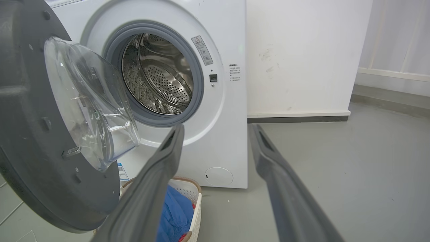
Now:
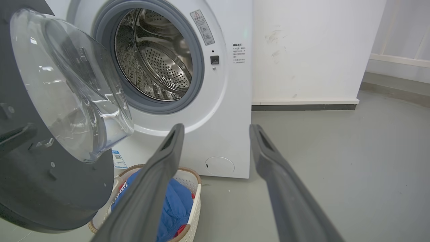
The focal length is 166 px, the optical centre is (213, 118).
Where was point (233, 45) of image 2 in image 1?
[229, 66]
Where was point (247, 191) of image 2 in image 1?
[245, 201]
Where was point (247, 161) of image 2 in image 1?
[245, 171]
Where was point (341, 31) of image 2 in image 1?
[329, 49]
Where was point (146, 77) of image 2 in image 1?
[149, 92]
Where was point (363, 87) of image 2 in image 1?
[354, 99]
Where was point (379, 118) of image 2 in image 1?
[371, 128]
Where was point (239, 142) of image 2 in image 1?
[237, 152]
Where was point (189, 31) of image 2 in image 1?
[190, 53]
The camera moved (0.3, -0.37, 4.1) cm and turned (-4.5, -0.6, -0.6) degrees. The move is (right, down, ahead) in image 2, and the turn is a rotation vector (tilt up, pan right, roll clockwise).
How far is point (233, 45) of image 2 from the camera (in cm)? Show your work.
Same point in image 1: (229, 66)
Lens distortion: small
Corrected for the turn = (229, 66) rotated by (4.5, 0.6, 0.6) degrees = (232, 51)
Disparity in y = 51 − 45 = 6 px, too small to triangulate
Depth by eye ≈ 39.7 cm
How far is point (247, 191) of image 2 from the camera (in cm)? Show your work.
Same point in image 1: (245, 201)
Lens distortion: small
Corrected for the turn = (245, 201) rotated by (4.5, 0.6, 0.6) degrees = (245, 186)
Disparity in y = 186 − 191 = -5 px, too small to triangulate
Depth by eye ≈ 63.6 cm
